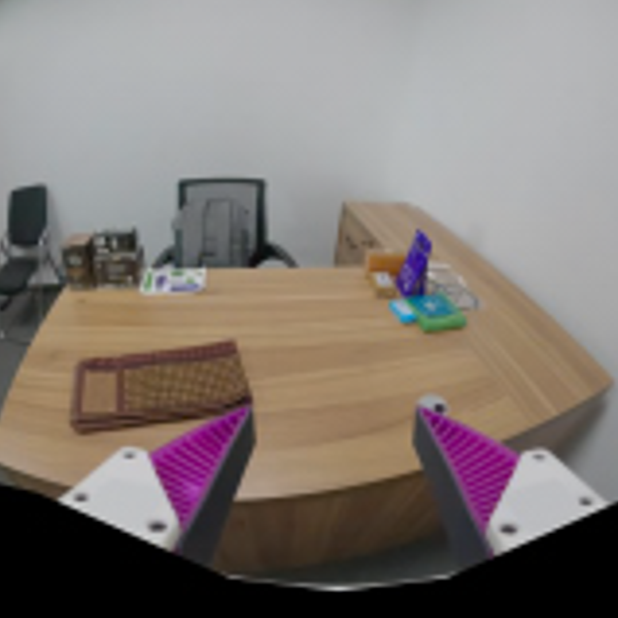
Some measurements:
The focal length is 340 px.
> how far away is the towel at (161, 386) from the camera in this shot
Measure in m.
0.599 m, roughly.
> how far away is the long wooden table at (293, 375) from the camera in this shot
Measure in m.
0.696 m, roughly.
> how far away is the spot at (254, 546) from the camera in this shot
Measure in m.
0.642 m, roughly.
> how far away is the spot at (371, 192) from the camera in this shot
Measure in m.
2.139 m, roughly.
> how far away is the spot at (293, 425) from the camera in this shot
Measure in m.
0.589 m, roughly.
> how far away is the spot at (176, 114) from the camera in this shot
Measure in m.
1.591 m, roughly.
